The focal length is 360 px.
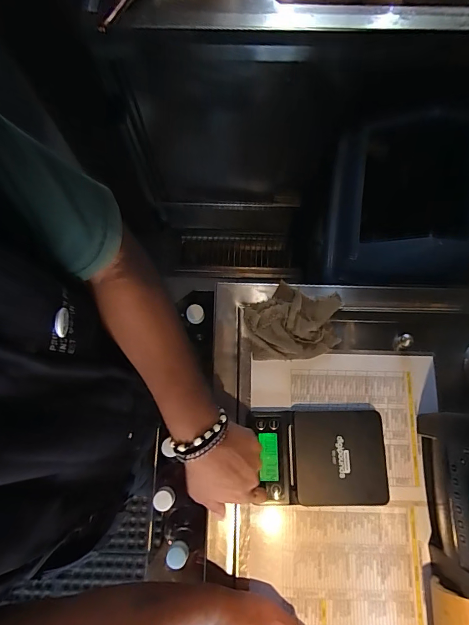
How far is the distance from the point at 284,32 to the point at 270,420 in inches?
29.99

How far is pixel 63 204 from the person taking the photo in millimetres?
305

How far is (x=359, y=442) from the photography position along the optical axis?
49.2cm

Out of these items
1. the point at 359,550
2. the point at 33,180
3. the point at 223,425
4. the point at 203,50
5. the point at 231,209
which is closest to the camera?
the point at 33,180

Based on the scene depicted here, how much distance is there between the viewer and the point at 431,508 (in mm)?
487

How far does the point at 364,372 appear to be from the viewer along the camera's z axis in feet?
1.806

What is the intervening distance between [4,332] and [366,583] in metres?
0.540

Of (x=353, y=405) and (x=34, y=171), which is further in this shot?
(x=353, y=405)

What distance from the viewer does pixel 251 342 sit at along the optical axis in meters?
0.556

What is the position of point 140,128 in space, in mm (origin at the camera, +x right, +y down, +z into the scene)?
(-267, -521, 1037)

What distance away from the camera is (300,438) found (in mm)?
512

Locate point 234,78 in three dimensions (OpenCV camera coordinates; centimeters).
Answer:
(-0.1, -56.7, 89.2)

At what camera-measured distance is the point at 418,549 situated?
1.585 ft

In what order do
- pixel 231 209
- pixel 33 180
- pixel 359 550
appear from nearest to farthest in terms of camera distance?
1. pixel 33 180
2. pixel 359 550
3. pixel 231 209

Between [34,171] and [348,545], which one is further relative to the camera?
[348,545]

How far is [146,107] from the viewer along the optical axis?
1.392m

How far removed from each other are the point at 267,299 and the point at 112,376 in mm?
291

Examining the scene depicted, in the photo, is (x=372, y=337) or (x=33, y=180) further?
(x=372, y=337)

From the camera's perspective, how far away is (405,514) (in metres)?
0.496

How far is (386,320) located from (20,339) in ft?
1.666

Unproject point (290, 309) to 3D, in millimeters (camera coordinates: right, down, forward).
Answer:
(88, -3, 555)

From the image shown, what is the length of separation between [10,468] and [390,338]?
1.709 feet

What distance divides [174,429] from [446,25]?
930 mm
